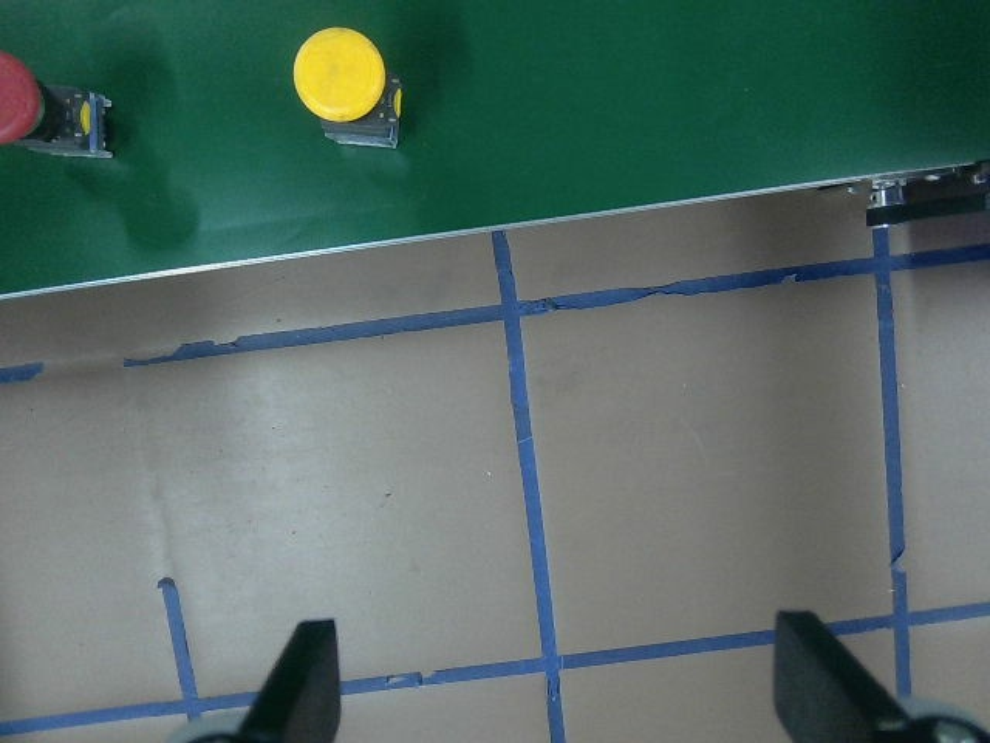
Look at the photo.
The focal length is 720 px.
I want a half-size crop that includes the yellow button at [341, 75]. Which half do I discard, right or left?
(a) left (b) right
Answer: b
Starting above the red button at [11, 96], does the gripper need to move right in the image to reach the yellow button at [341, 75]?
(a) no (b) yes
Answer: b
Which side edge, left or right, would the red button at [11, 96] leave the frame through if it took the shortest horizontal path out?
(a) right (b) left
Answer: b
